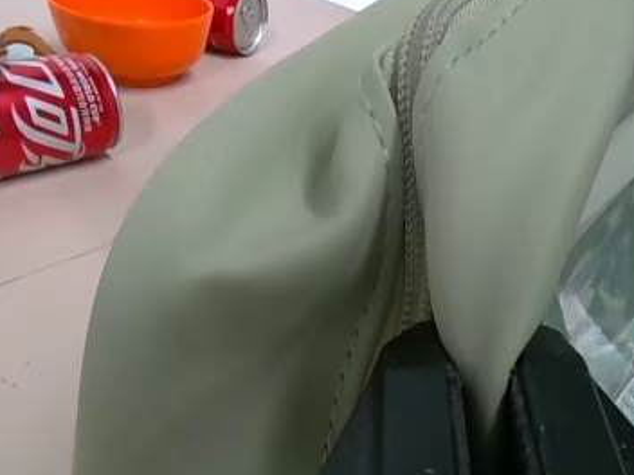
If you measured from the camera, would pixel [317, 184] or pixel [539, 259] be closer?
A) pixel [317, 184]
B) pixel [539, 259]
B
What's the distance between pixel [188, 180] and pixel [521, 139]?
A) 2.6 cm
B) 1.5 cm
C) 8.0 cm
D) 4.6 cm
D
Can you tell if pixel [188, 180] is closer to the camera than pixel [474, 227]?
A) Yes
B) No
B
